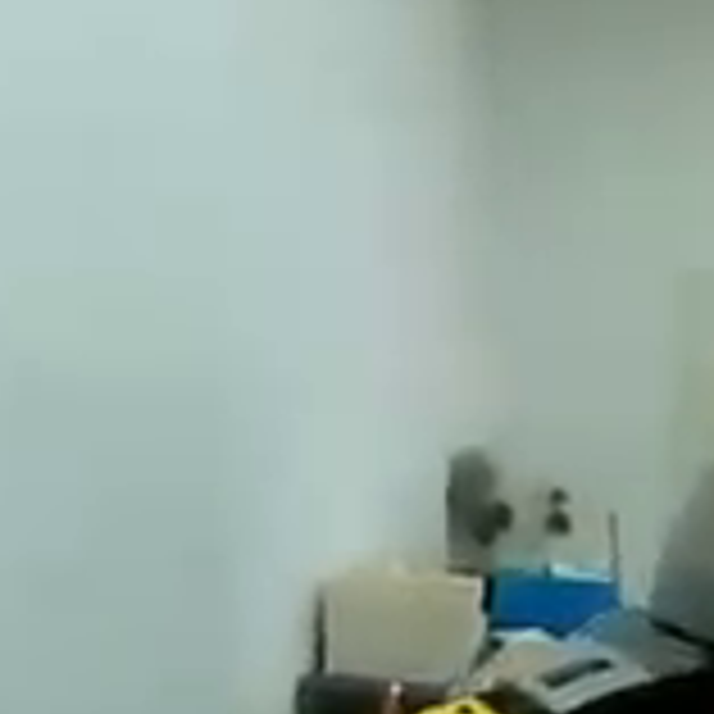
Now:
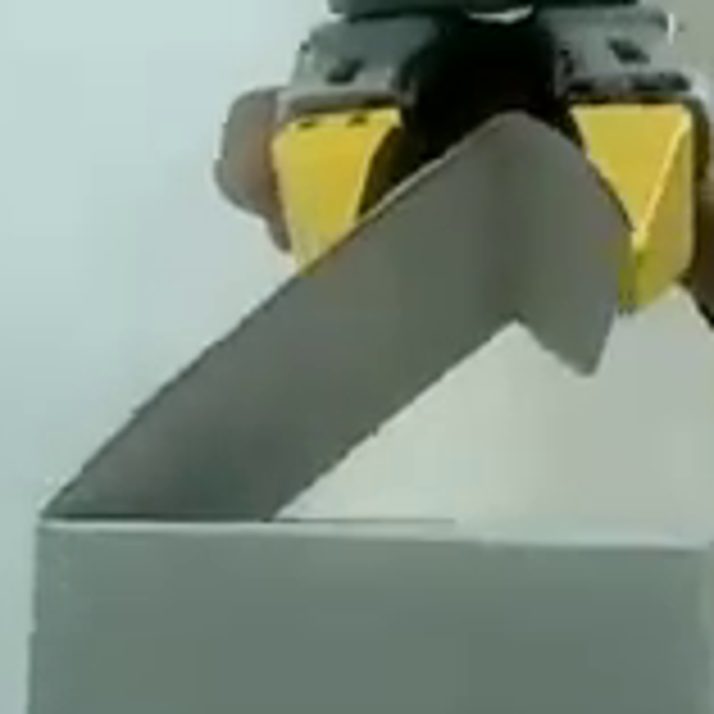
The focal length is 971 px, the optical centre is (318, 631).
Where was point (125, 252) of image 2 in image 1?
[68, 213]
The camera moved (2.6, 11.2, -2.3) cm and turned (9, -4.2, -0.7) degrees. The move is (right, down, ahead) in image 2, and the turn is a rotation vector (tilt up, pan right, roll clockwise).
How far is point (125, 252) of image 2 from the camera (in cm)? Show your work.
In image 1: (68, 213)
Lens distortion: too large to triangulate
Estimated depth ~ 81.6 cm
